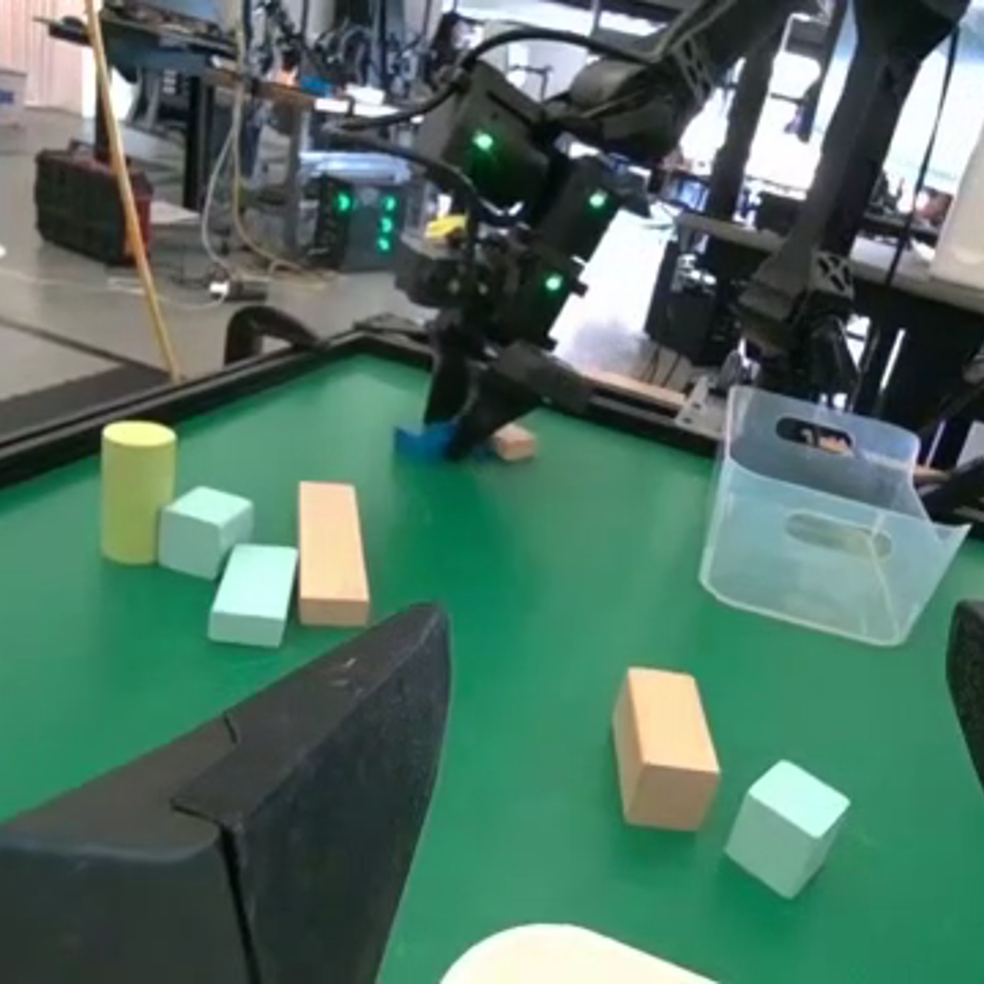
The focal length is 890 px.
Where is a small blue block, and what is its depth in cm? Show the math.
Pixel: (252, 605)
Endpoints: (218, 587), (288, 601)
Size in pixels = sqrt((288 - 218)^2 + (601 - 587)^2) = 71 px
True size ≈ 2.9 cm
Distance from the camera = focal length * true size / size in pixels = 890 * 2.9 / 71 = 36.4 cm
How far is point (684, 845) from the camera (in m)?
0.323
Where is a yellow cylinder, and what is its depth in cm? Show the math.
Pixel: (135, 438)
Endpoints: (139, 422), (139, 564)
Size in pixels = 564 - 422 = 142 px
True size ≈ 6.5 cm
Distance from the camera = focal length * true size / size in pixels = 890 * 6.5 / 142 = 40.7 cm
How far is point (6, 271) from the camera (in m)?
3.472
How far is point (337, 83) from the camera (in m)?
4.221
